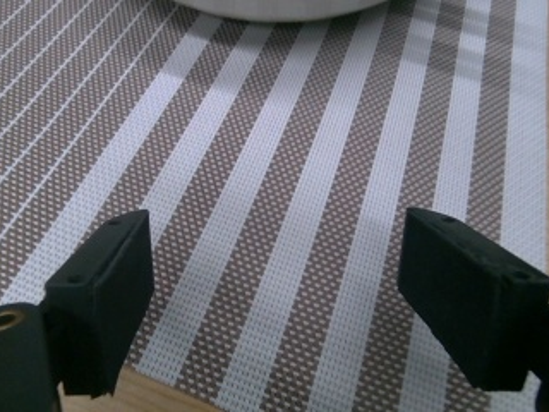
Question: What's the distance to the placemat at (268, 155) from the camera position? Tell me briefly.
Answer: Maybe 13.4 centimeters.

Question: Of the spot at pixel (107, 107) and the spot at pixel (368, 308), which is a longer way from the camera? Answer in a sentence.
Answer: The spot at pixel (107, 107) is more distant.

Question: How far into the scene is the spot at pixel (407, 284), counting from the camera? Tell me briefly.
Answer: 9.1 centimeters from the camera.

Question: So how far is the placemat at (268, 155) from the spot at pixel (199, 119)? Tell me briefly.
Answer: ~3.0 centimeters

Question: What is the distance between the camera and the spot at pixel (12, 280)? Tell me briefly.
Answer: Maybe 10.4 centimeters.

